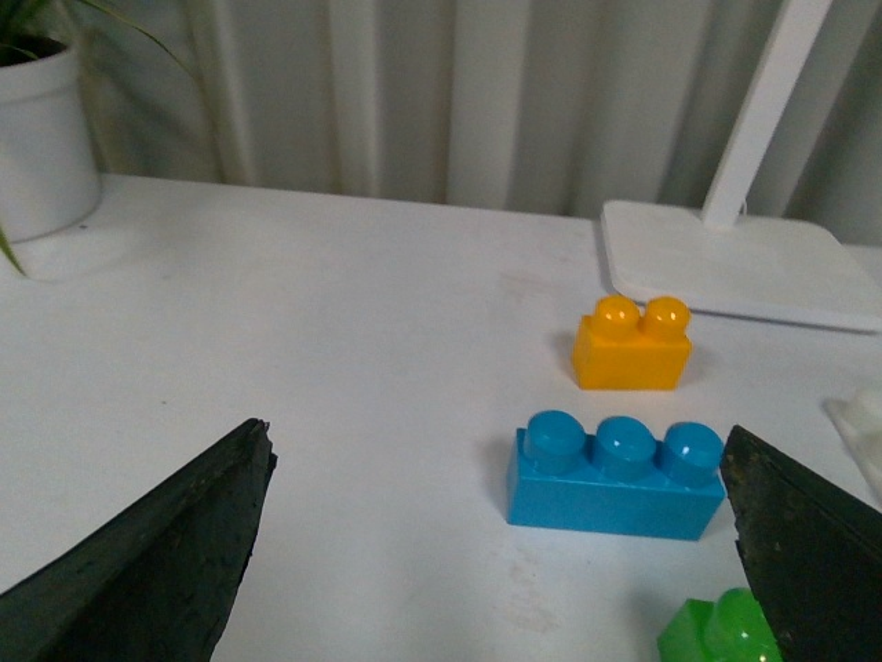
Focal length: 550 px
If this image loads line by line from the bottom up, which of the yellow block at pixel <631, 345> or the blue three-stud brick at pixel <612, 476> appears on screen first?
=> The blue three-stud brick.
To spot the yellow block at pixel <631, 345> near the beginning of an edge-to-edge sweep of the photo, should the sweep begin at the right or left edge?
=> Right.
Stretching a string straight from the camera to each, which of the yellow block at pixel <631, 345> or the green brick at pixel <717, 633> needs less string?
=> The green brick.
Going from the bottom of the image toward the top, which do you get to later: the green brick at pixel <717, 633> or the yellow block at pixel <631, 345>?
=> The yellow block.
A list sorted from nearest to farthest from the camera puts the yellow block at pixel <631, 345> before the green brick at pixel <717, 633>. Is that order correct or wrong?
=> Wrong.
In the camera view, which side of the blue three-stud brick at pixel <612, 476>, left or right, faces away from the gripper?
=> Right.
